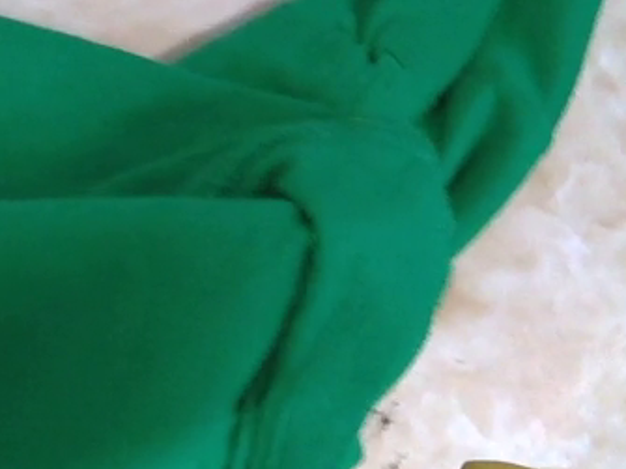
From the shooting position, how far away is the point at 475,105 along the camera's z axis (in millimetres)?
273

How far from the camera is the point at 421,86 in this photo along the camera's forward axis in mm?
269

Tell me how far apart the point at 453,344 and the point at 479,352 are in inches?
0.44

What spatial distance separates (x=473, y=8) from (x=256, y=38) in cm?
8.7

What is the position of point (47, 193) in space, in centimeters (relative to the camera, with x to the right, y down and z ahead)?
(-7.2, -1.1, 19.2)

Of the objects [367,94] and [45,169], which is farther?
[367,94]

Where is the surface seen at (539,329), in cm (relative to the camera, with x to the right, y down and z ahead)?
(8.5, 3.6, 29.9)

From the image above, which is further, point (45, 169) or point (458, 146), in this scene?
point (458, 146)

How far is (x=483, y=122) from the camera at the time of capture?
0.274 m

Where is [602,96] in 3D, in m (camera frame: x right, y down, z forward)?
(0.125, -0.061, 0.345)

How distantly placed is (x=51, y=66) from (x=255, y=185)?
0.084 meters

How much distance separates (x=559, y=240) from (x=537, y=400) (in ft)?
0.217

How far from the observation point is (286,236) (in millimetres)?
155

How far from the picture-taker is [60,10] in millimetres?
249

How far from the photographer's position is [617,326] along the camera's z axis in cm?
31.5

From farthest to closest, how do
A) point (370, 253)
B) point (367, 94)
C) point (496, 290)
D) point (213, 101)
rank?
point (496, 290) → point (367, 94) → point (213, 101) → point (370, 253)

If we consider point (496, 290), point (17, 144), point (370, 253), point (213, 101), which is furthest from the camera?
point (496, 290)

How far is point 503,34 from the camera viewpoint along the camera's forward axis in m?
0.293

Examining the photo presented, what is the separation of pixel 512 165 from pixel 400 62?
5.4 cm

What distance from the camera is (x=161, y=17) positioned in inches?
10.43

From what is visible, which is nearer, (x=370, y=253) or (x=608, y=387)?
(x=370, y=253)

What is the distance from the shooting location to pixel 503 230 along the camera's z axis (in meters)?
0.304
